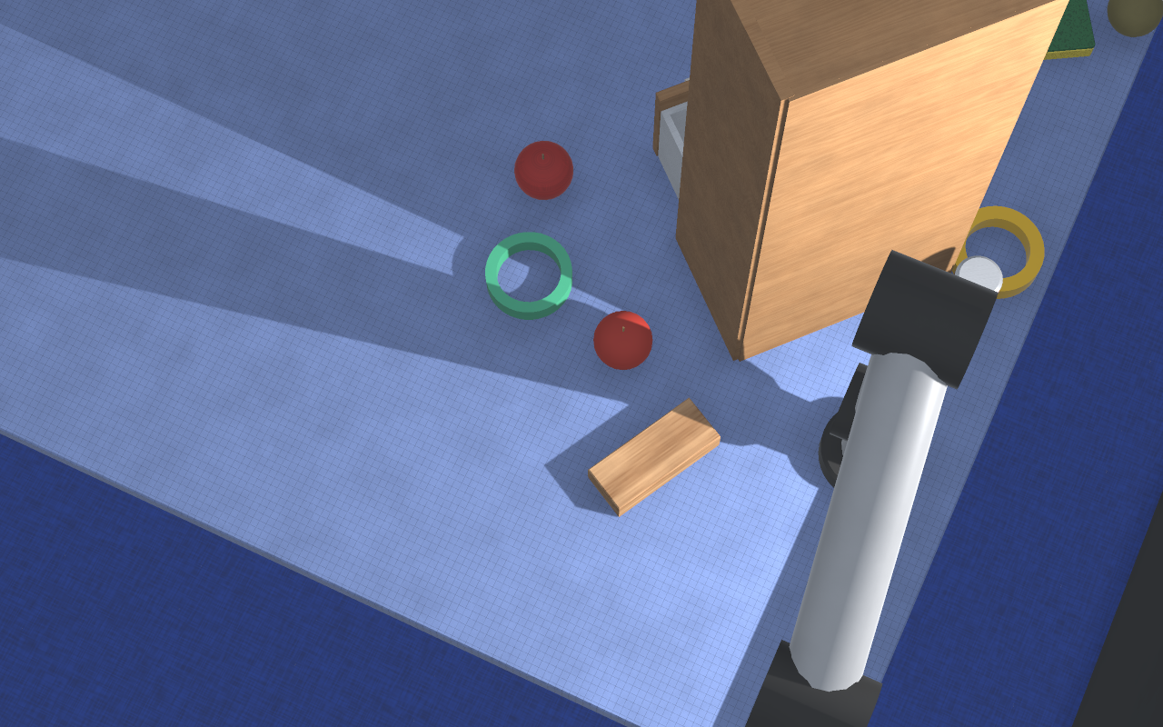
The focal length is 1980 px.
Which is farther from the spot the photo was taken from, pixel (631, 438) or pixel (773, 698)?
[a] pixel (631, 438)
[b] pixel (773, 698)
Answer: a
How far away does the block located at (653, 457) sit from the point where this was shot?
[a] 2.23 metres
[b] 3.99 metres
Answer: a
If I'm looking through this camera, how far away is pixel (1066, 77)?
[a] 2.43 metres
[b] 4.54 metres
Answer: a
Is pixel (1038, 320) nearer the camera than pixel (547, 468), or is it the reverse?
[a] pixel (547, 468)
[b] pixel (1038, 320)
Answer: a
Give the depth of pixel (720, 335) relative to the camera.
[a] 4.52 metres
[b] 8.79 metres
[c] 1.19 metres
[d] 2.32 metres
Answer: d
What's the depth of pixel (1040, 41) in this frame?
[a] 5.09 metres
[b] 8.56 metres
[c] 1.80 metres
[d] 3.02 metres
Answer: c
